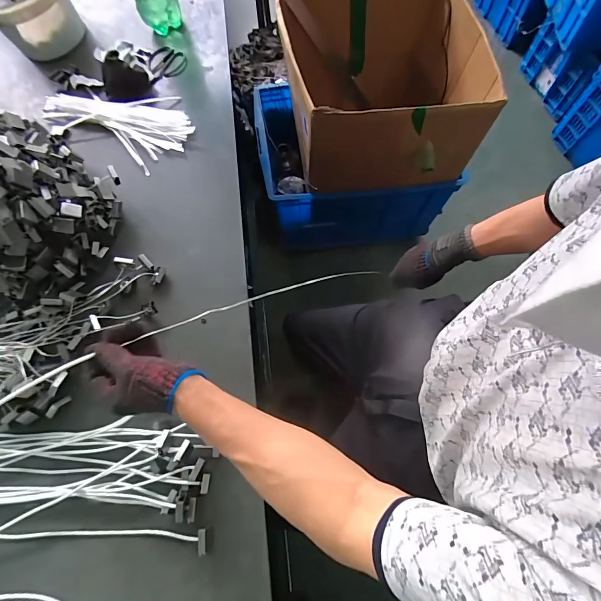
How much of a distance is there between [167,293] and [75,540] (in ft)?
1.35

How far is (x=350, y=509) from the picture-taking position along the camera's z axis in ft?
1.14

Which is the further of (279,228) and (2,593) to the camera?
(279,228)

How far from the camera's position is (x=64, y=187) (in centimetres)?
61.1

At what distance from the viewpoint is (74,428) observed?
2.007 ft

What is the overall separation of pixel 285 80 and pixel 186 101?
0.57 metres

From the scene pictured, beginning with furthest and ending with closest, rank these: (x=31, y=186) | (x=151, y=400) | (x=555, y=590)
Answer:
(x=31, y=186)
(x=151, y=400)
(x=555, y=590)

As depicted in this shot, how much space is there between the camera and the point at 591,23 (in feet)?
3.29

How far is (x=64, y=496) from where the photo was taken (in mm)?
570

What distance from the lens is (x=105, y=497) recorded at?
579 mm

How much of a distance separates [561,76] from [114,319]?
5.523 ft

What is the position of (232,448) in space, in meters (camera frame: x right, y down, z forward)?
(-0.073, 0.160, 0.389)

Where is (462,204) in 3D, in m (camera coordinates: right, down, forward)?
(0.719, -0.429, 1.478)

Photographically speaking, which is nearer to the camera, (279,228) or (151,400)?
(151,400)

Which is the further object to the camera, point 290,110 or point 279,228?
point 279,228

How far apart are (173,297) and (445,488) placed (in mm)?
544

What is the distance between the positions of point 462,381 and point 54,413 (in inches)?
25.09

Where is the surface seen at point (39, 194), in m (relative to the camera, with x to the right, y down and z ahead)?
(-0.424, -0.175, 0.572)

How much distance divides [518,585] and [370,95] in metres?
1.29

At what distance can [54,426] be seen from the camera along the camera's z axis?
61.4 centimetres

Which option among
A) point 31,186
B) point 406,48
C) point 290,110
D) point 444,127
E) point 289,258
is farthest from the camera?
point 289,258

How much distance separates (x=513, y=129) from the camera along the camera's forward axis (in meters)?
1.43

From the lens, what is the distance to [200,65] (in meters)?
0.84
